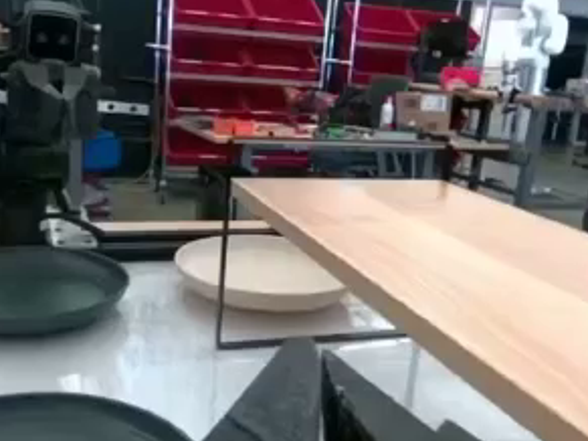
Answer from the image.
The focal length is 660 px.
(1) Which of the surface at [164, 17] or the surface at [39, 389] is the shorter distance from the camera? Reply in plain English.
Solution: It's the surface at [39, 389].
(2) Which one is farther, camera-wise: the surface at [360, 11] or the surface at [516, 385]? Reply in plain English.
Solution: The surface at [360, 11] is deeper.
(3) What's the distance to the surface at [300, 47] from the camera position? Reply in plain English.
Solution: Roughly 13.7 feet from the viewpoint.
